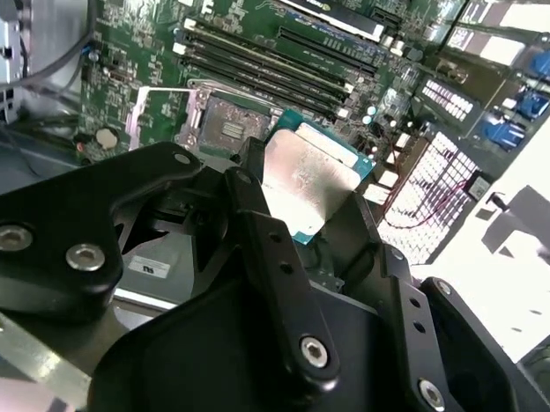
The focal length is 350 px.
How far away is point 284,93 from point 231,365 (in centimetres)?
28.5

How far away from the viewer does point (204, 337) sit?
0.214 feet

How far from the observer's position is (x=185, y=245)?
32.2cm

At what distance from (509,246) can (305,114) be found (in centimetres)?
26.7

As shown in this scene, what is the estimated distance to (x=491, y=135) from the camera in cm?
20.9

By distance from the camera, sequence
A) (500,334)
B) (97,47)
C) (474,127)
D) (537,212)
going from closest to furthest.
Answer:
(474,127), (97,47), (537,212), (500,334)

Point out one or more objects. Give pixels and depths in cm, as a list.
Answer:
- open socket (229, 128): 33.3 cm
- cpu (306, 180): 15.4 cm

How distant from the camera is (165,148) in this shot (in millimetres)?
109

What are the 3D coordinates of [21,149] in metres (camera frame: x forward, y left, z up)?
(0.344, 0.252, 0.056)

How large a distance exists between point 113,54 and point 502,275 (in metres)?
0.514

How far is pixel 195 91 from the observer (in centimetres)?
30.7

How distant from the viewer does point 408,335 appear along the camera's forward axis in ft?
0.265

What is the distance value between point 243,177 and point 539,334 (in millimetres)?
595

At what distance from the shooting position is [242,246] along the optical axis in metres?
0.088

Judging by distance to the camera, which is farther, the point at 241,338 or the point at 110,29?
the point at 110,29

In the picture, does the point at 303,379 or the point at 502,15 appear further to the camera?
the point at 502,15

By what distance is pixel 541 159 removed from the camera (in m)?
0.183

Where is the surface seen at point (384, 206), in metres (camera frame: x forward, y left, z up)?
(0.341, -0.107, 0.000)
